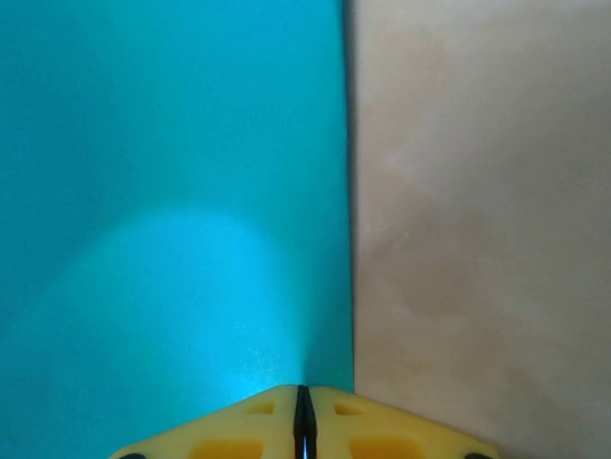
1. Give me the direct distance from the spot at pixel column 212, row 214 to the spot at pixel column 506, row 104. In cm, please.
5.5 centimeters.
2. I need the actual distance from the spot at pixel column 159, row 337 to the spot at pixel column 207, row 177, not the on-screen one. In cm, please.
4.3 centimeters.
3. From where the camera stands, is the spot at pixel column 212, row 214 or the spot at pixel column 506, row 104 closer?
The spot at pixel column 506, row 104.
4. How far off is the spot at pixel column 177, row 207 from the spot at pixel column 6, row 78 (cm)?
5.3 centimeters.
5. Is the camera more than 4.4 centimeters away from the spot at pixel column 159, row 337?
Yep.
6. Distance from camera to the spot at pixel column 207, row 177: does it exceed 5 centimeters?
Yep.
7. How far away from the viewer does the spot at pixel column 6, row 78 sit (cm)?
10.2 centimeters.
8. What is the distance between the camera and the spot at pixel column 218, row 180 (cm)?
8.2 centimeters.
